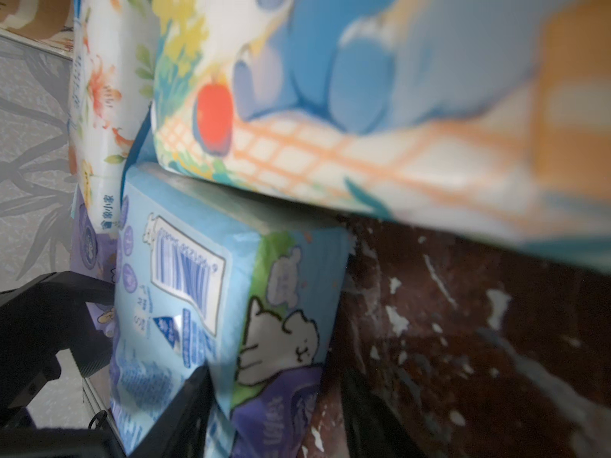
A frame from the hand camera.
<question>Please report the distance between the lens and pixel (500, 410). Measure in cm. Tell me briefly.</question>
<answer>Seen from the camera, pixel (500, 410) lies at a depth of 7.7 centimeters.</answer>
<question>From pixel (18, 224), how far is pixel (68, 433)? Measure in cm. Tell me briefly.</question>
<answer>From pixel (18, 224) to pixel (68, 433) it is 69.9 centimeters.</answer>
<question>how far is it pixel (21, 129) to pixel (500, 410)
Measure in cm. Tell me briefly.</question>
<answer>distance from pixel (21, 129) to pixel (500, 410) is roughly 85.6 centimeters</answer>
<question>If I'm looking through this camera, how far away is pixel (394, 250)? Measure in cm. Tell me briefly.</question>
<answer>Pixel (394, 250) lies at roughly 9.4 centimeters from the camera.</answer>
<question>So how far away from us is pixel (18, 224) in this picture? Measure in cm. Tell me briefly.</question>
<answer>Relative to the camera, pixel (18, 224) sits at a depth of 49.3 centimeters.</answer>
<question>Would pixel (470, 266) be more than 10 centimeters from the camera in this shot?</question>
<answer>no</answer>
